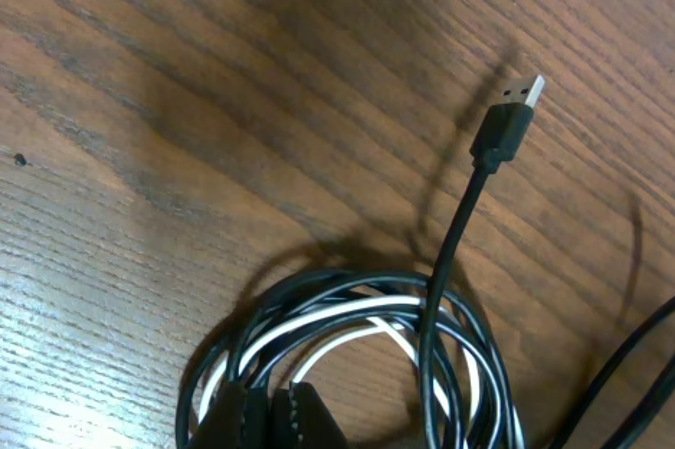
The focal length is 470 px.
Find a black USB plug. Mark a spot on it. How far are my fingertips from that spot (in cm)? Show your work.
Where the fingertips would meet: pixel (265, 409), depth ≈ 9.5 cm
Black USB plug: pixel (501, 133), depth ≈ 15.5 cm
Ahead = object depth - fingertip depth = 15.5 - 9.5 = 6.0 cm
Right of the fingertips ≈ 7.8 cm
Down from the fingertips ≈ -7.1 cm
Distance = sqrt(ahead^2 + right^2 + down^2) = sqrt(6.0^2 + 7.8^2 + (-7.1)^2) = 12.1 cm
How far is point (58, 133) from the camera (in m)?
0.137
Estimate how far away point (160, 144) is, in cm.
14.5
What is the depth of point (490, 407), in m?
0.186
